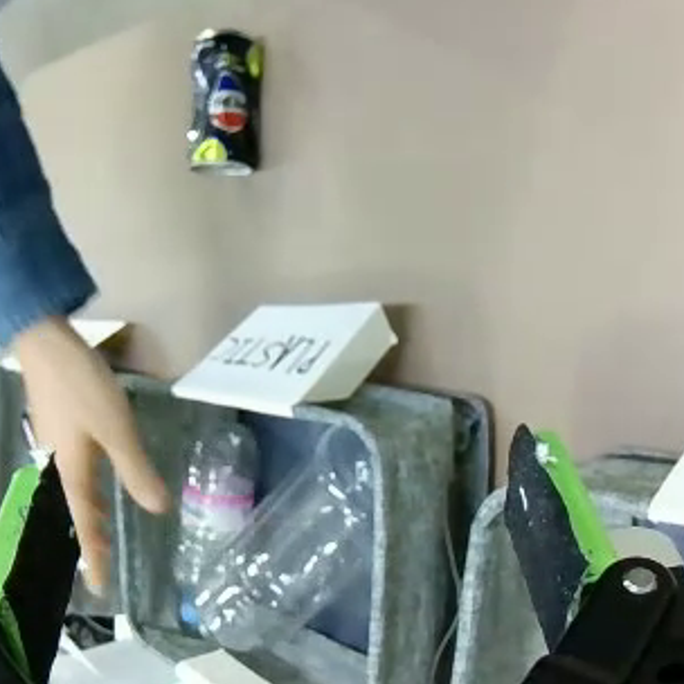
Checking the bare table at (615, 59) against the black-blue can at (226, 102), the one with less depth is the bare table.
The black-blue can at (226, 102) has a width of 0.054 m.
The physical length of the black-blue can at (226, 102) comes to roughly 0.115 m.
